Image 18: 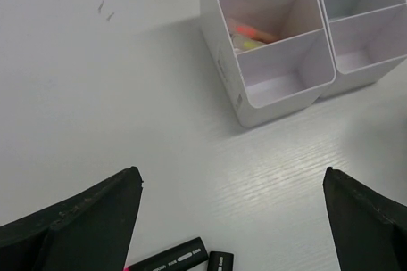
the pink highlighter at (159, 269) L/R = left
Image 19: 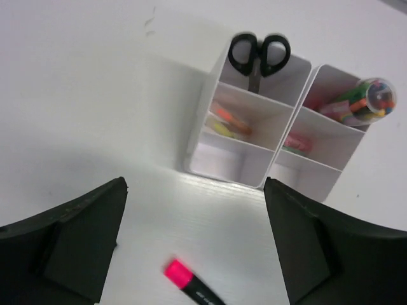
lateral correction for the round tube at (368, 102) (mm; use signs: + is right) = 175
